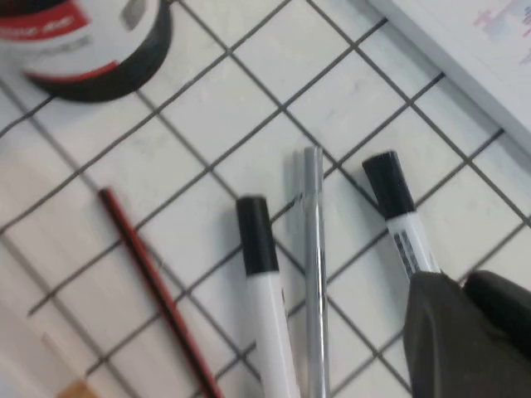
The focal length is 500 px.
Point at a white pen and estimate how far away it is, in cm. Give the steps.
Pixel: (382, 167)
Edge pixels: (386, 221), (415, 210)
Span in the image = √((415 - 386)² + (221 - 210)²) = 31 px
Actual span ≈ 1.4 cm
Depth = focal length × actual span / span in the image = 500 × 1.4 / 31 = 22.6 cm
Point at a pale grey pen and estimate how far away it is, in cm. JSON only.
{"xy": [312, 155], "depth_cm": 23.8}
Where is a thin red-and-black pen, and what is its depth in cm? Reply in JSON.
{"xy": [174, 325], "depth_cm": 22.9}
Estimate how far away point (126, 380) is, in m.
0.23
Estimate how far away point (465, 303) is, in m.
0.10
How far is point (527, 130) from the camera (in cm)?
23.6
